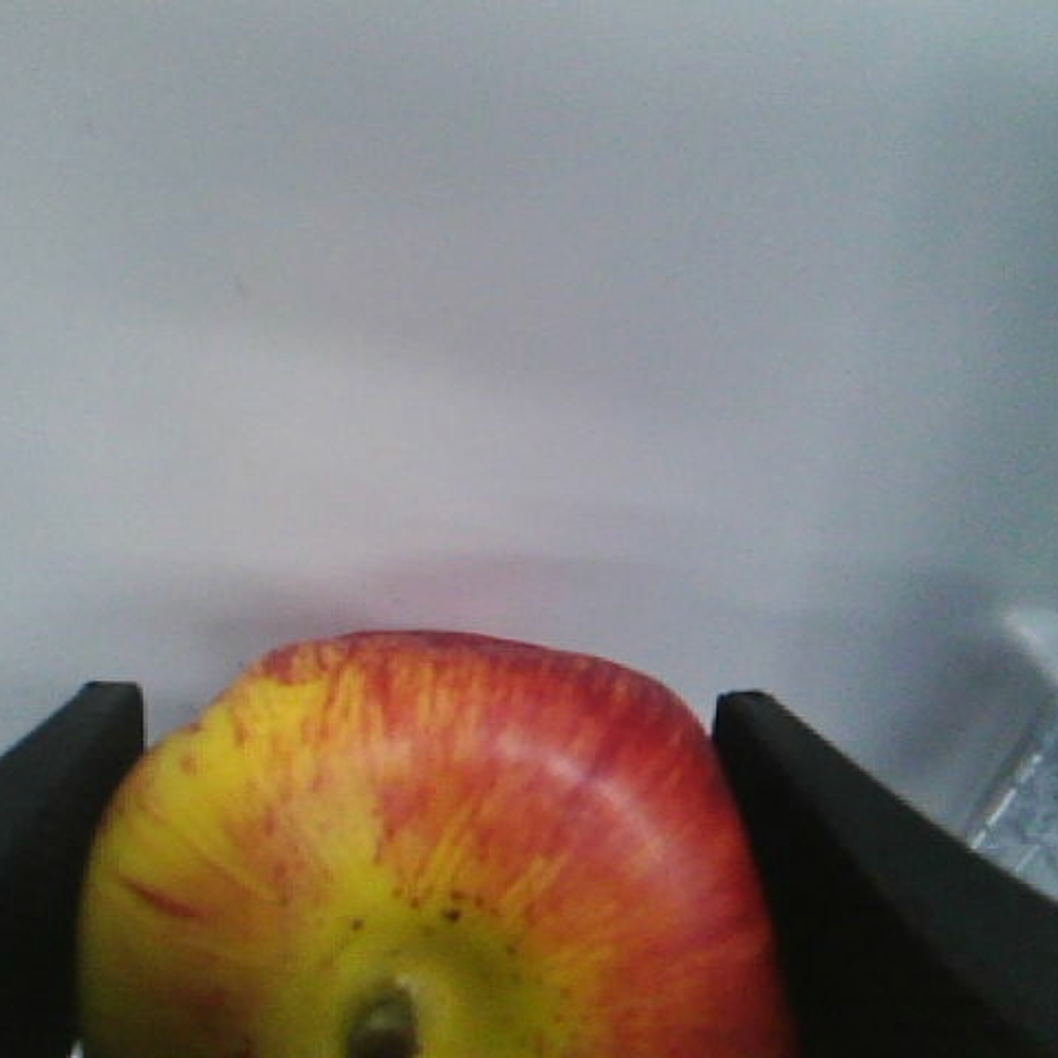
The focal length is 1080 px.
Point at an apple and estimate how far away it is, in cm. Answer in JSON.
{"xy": [419, 843], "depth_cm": 9.4}
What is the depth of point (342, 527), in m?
0.143
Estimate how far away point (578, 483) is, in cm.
14.2
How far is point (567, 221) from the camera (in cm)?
12.4
